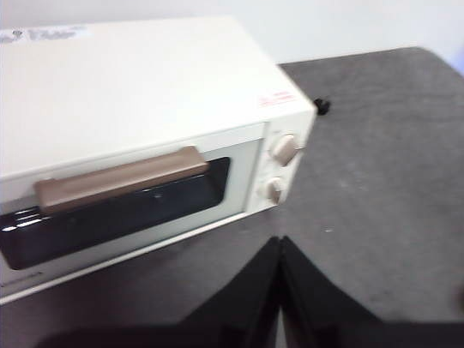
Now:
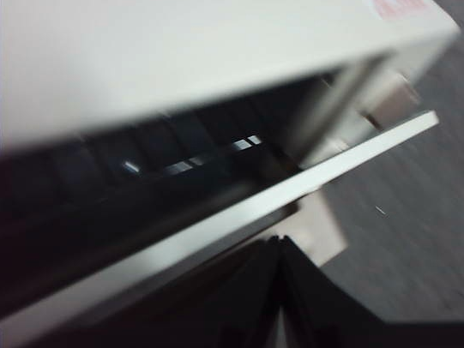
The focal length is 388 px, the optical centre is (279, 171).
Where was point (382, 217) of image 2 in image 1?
[330, 235]
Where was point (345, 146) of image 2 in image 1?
[281, 180]
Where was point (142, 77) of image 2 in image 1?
[138, 137]
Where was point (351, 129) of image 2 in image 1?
[280, 168]
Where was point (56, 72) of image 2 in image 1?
[109, 136]
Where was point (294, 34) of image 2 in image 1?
[209, 118]
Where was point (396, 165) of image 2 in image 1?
[349, 201]
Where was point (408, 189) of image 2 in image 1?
[356, 218]
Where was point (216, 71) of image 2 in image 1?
[168, 134]
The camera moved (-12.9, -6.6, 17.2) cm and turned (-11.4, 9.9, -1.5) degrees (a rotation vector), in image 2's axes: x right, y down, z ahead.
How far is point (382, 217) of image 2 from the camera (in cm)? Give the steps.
Match in image 1: (330, 235)
Lens distortion: small
Corrected for the turn = (330, 235) rotated by (11.4, -9.9, 1.5) degrees = (262, 157)
Parallax in x = 262 - 382 = -120 px
Pixels from centre = 262 - 279 = -17 px
Depth = (focal length * move right - pixels from centre * move ahead) / parallax = (388 * (-12.9) - (-17) * 17.2) / (-120) = (-5005.2 - (-292.4)) / (-120) = -4712.8 / (-120) = 39.3 cm
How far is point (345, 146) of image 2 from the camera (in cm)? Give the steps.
Match in image 1: (281, 180)
Lens distortion: small
Corrected for the turn = (281, 180) rotated by (11.4, -9.9, 1.5) degrees = (213, 101)
Parallax in x = 213 - 345 = -132 px
Pixels from centre = 213 - 279 = -66 px
Depth = (focal length * move right - pixels from centre * move ahead) / parallax = (388 * (-12.9) - (-66) * 17.2) / (-132) = (-5005.2 - (-1135.2)) / (-132) = -3870 / (-132) = 29.3 cm
